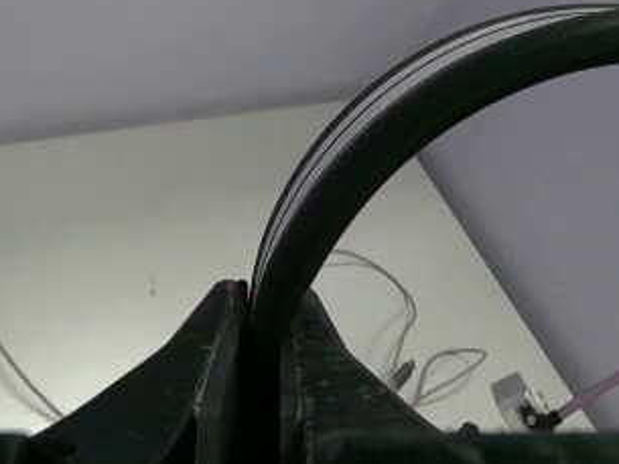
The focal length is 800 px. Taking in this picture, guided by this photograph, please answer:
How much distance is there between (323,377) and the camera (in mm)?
96

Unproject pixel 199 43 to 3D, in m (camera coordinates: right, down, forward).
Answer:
(-0.113, -0.194, 0.810)

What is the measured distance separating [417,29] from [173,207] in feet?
1.380

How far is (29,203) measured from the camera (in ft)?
2.442

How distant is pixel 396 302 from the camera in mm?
909

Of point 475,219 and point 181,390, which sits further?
point 475,219

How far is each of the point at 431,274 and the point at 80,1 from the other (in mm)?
517

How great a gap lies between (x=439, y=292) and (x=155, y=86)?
40.8cm

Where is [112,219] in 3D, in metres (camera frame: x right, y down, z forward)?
(-0.195, -0.012, 0.781)

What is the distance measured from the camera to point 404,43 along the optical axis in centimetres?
104.4

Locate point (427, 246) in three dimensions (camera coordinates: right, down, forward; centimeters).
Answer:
(14.5, 1.7, 98.9)

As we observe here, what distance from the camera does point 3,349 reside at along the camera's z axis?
650mm

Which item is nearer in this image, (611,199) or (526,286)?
(611,199)

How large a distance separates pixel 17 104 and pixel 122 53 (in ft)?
0.362

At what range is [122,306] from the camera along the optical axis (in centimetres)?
73.3

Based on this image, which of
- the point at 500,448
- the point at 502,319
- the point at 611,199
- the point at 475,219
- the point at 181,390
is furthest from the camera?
the point at 475,219

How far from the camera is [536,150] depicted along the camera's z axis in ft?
3.157

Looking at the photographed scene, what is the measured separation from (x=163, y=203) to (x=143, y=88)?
123mm

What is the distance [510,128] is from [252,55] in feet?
1.098

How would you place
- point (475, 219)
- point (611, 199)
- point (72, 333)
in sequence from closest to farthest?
point (72, 333), point (611, 199), point (475, 219)

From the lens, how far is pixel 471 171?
103.6cm

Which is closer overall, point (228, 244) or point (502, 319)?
point (228, 244)

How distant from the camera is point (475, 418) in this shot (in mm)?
871
